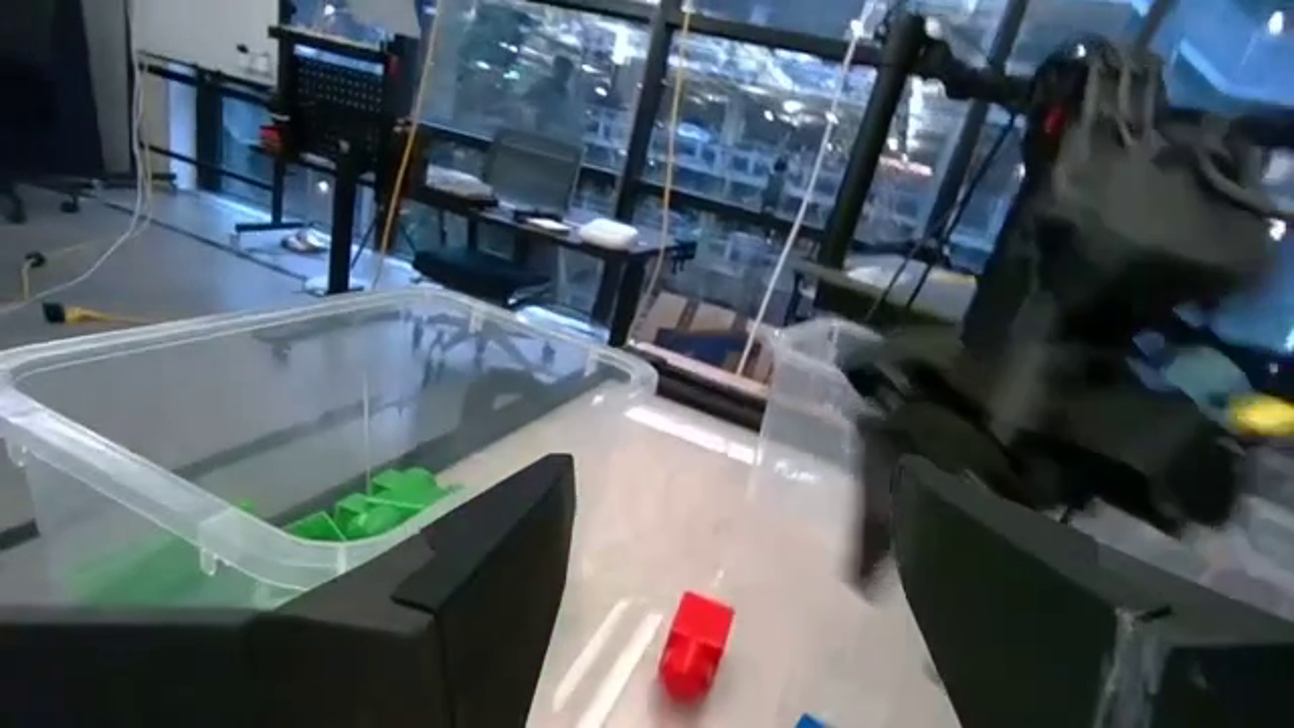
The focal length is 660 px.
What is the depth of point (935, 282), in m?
0.992
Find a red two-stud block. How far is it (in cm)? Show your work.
Pixel: (702, 617)
Endpoints: (668, 641), (720, 658)
Span in pixels = √((720 − 668)² + (658 − 641)²) = 55 px
Real span ≈ 3.0 cm
Depth = focal length × real span ÷ span in pixels = 660 × 3.0 ÷ 55 = 36.0 cm
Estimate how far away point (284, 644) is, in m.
0.040
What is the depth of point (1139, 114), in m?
0.283
